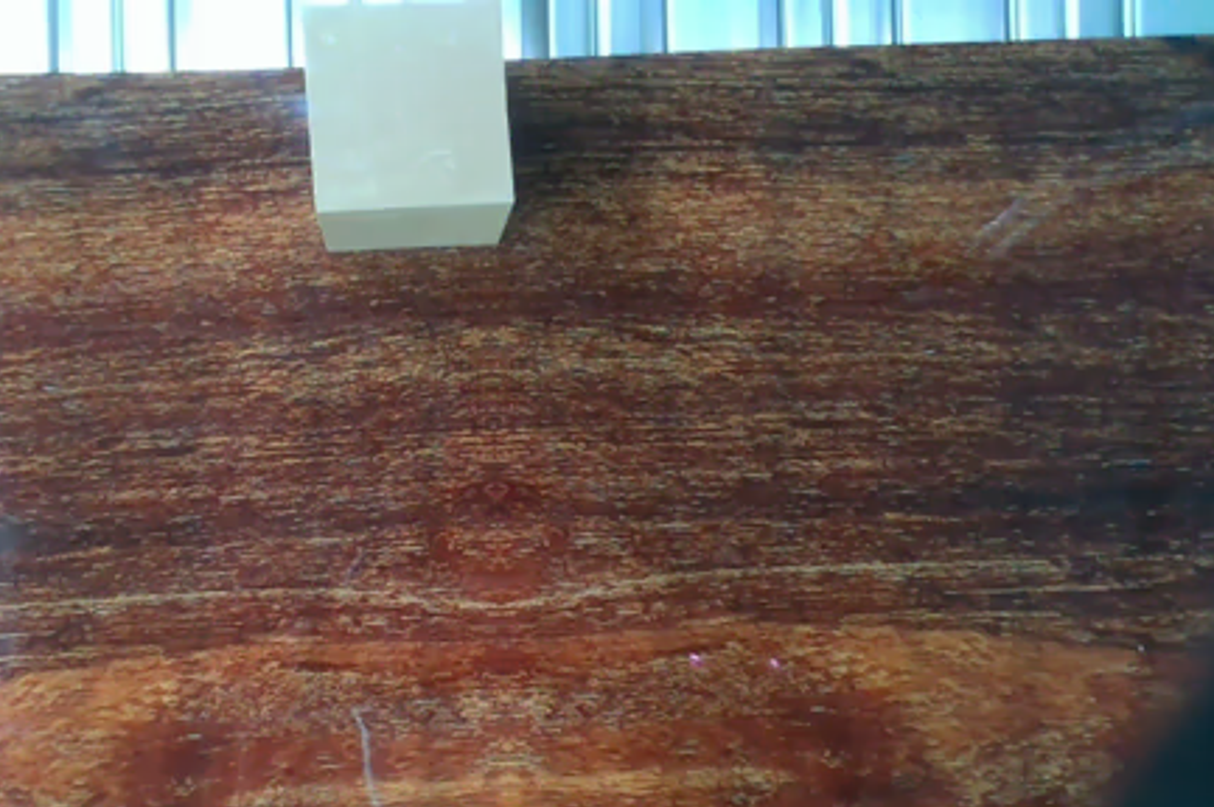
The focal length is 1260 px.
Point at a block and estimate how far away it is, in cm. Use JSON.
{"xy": [413, 186], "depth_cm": 36.7}
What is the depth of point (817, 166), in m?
0.426
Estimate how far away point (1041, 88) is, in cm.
42.8
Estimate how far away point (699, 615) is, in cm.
42.4
